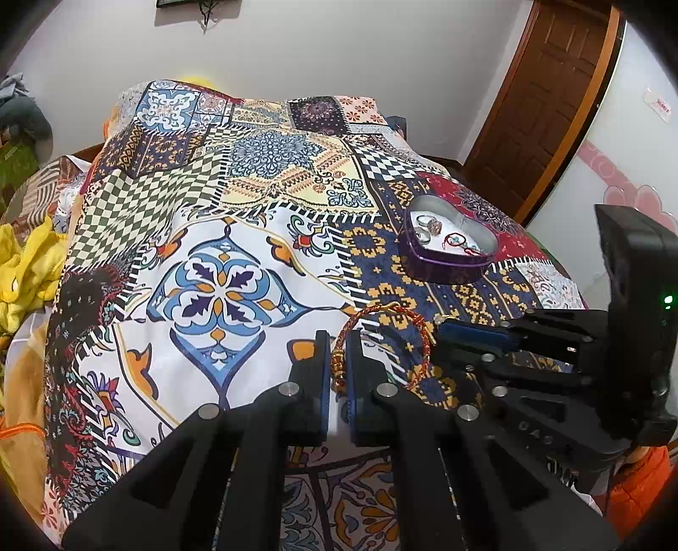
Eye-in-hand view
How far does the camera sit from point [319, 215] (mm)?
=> 251 millimeters or so.
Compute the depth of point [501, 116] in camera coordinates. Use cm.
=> I'd estimate 145.2 centimeters.
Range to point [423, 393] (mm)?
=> That's 145 millimeters.
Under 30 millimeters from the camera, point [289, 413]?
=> Nope.
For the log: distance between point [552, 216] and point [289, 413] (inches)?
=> About 52.3 inches apart.
